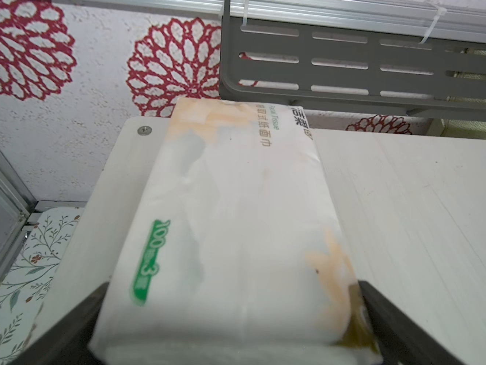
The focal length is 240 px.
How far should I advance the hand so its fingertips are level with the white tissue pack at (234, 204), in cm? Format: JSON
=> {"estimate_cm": 1.5}
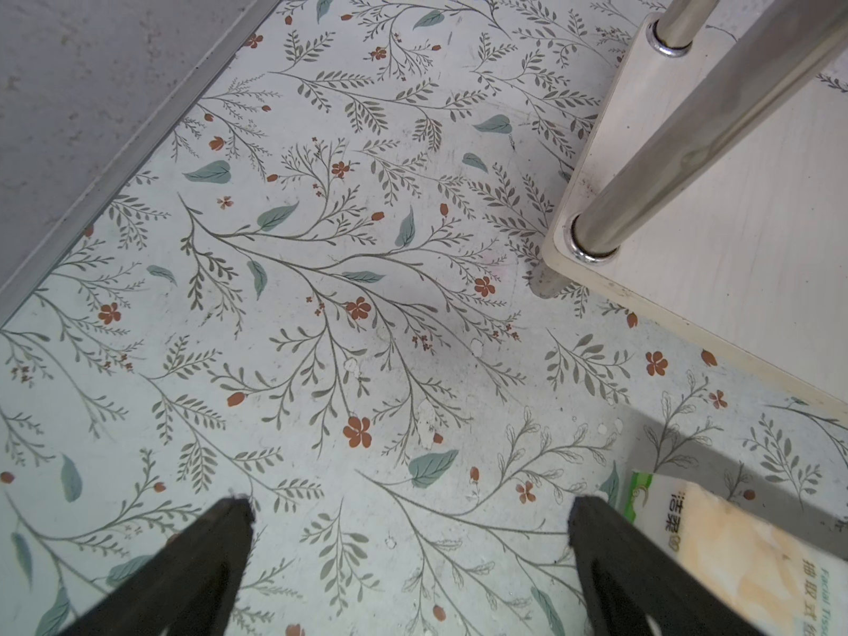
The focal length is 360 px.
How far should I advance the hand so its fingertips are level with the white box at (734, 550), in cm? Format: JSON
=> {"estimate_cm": 3.7}
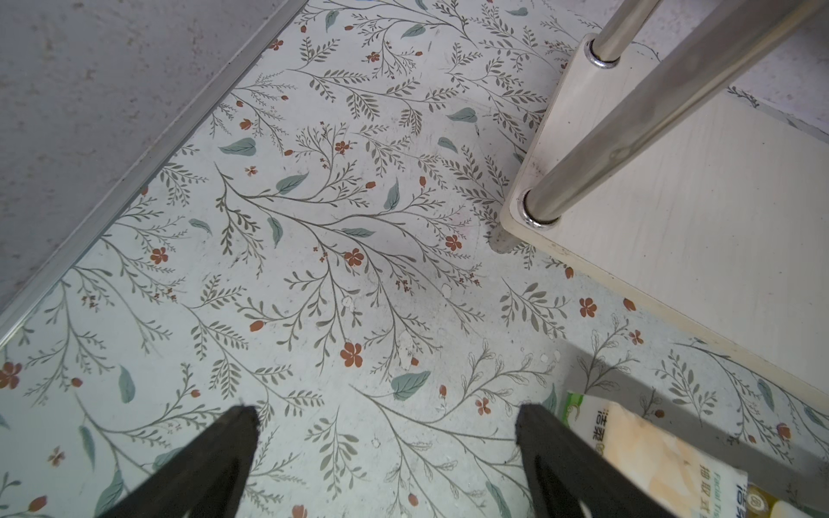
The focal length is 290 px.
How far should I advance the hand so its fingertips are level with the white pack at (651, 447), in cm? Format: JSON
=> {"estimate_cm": 4.3}
